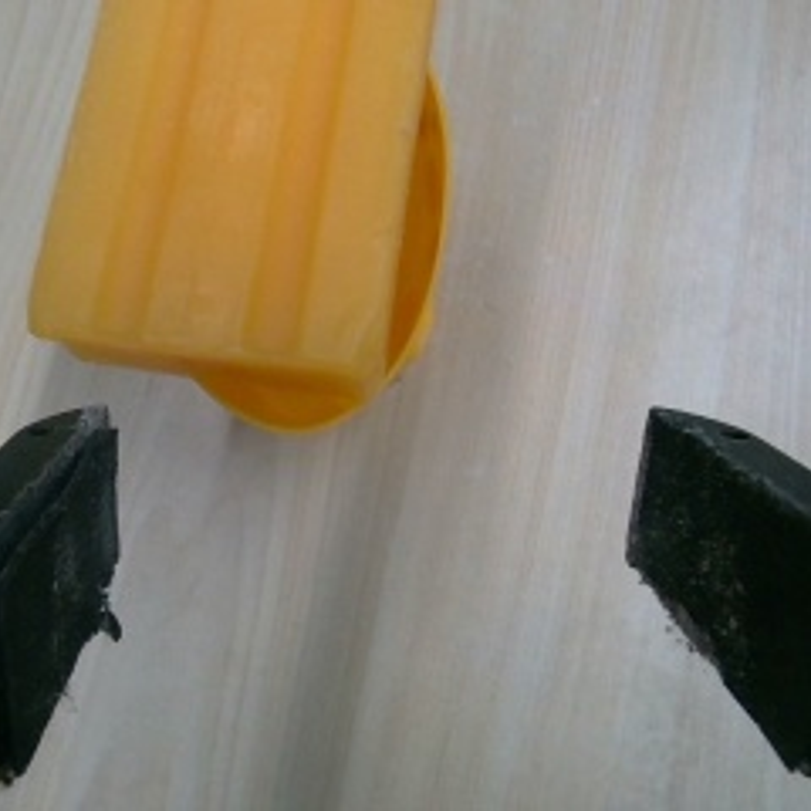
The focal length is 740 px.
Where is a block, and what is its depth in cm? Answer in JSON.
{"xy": [248, 177], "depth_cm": 14.2}
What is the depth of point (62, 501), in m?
0.079
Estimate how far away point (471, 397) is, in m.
0.213
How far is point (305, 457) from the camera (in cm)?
21.7
